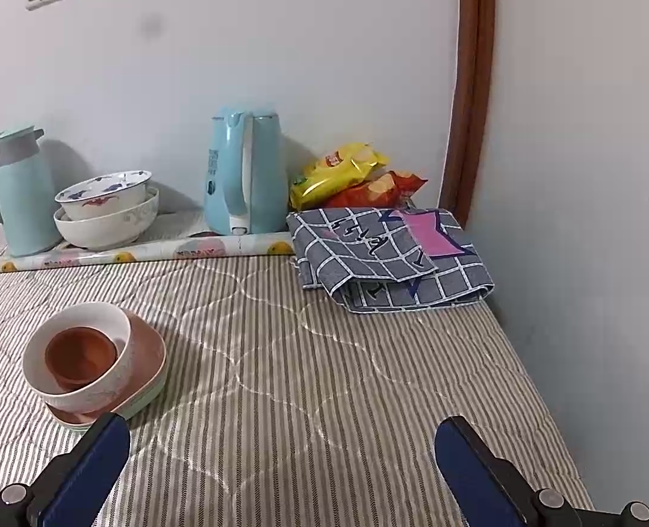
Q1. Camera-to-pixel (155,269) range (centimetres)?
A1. 51.6 cm

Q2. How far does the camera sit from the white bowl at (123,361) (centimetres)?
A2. 27.9 cm

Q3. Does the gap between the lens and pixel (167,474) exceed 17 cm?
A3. yep

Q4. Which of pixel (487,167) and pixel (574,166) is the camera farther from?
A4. pixel (487,167)

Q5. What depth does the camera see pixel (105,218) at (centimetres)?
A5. 48.4 cm

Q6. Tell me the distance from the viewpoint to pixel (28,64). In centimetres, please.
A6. 46.8 cm

